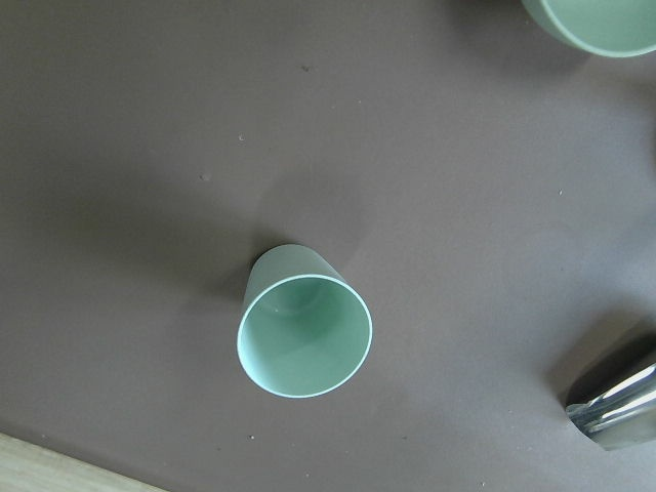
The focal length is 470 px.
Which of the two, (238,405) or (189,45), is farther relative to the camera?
(238,405)

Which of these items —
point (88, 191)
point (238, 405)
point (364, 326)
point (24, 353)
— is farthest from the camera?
point (238, 405)

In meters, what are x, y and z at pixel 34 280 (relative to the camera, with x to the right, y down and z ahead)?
(-0.191, 0.023, 0.306)

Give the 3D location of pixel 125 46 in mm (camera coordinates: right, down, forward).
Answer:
(-117, -113, 271)

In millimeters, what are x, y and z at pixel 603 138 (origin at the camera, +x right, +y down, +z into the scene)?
(200, -77, 345)

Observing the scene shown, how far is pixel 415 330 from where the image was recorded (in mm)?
373

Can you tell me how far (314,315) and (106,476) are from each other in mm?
204

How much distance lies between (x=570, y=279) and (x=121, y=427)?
0.37 metres

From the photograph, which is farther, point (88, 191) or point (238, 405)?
point (238, 405)

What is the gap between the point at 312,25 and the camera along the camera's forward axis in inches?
11.21

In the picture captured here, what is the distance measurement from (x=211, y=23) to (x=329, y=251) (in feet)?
0.53

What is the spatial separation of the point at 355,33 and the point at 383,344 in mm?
226

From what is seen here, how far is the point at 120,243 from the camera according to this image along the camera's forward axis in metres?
0.31

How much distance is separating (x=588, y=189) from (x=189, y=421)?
1.154ft

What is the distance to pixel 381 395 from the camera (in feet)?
1.27

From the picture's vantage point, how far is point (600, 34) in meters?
0.28

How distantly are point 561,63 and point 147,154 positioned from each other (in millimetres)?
279

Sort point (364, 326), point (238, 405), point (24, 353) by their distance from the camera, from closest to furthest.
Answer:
point (364, 326)
point (24, 353)
point (238, 405)

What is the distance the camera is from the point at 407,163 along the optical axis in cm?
32.5

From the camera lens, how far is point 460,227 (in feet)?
1.15

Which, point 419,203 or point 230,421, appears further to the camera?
point 230,421

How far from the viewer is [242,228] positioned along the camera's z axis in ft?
1.05

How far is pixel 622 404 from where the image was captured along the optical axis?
1.350ft
